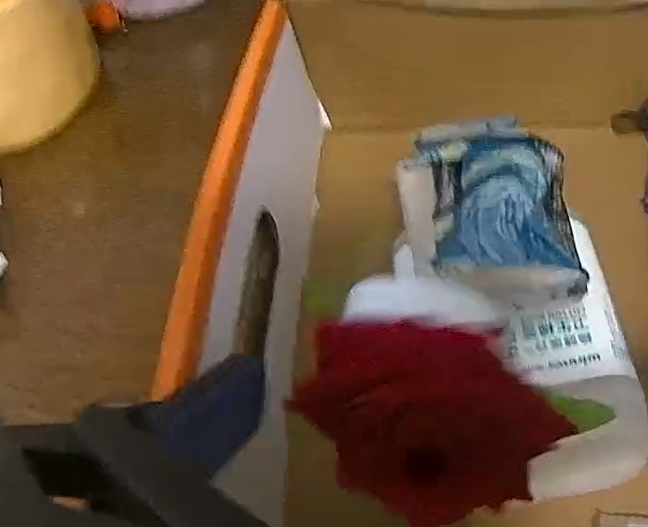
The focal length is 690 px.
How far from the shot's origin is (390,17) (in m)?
0.252

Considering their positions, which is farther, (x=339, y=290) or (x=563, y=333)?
(x=339, y=290)

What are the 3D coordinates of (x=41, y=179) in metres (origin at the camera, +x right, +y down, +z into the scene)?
(-0.146, -0.039, 0.331)

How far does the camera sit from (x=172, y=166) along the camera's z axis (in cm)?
31.7

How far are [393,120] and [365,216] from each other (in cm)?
4.9

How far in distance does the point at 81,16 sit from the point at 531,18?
0.242 metres

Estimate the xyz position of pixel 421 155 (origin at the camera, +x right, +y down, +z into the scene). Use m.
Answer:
(0.031, -0.035, 0.218)

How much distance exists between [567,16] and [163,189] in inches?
7.48

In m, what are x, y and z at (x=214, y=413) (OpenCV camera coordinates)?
(-0.021, 0.027, 0.123)

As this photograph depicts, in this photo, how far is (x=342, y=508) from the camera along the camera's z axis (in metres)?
0.213

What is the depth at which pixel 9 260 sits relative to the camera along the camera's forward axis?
305 mm

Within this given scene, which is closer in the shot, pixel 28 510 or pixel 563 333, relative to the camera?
pixel 28 510

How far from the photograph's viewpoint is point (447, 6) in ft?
0.800

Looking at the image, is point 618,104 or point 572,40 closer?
point 572,40

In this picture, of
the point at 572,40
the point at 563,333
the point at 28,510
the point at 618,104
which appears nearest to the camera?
the point at 28,510

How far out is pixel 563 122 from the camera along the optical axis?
283 mm

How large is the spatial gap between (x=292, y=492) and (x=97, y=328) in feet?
0.356

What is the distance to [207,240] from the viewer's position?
188 mm

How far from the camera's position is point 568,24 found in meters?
0.242

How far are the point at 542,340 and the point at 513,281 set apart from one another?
2.0cm

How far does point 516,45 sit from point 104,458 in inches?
8.91

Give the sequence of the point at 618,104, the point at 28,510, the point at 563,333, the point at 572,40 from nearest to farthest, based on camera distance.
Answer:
the point at 28,510 < the point at 563,333 < the point at 572,40 < the point at 618,104

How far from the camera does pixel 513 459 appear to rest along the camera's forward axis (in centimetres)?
13.6
